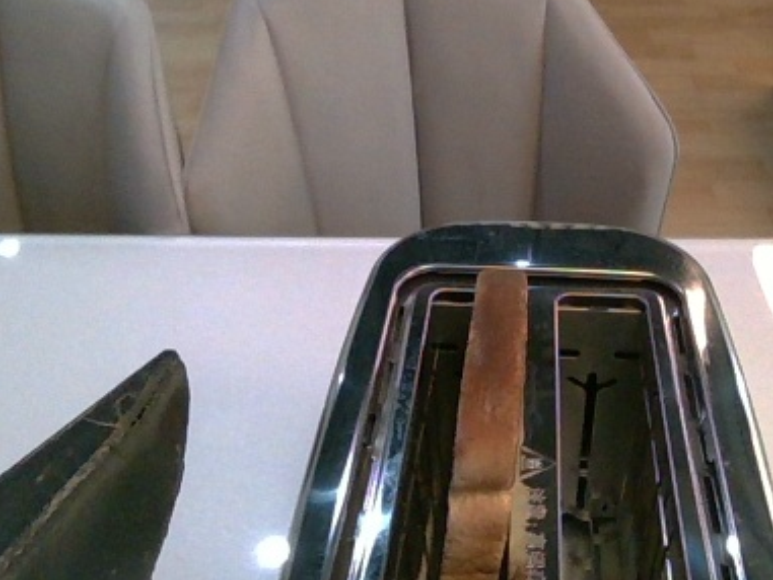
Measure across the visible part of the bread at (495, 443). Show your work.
Physical size ≈ 1.9 cm
Edges: (456, 438), (518, 446)
Size in pixels = √((518 − 456)² + (446 − 438)²) = 63 px
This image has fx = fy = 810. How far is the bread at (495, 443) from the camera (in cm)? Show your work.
Distance = focal length × physical size ÷ size in pixels = 810 × 1.9 ÷ 63 = 24.4 cm
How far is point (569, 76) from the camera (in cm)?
84.5
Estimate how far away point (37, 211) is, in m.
0.863
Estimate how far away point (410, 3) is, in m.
0.861
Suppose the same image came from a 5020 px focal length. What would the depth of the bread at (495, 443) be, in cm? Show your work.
Distance = focal length × physical size ÷ size in pixels = 5020 × 1.9 ÷ 63 = 151.4 cm
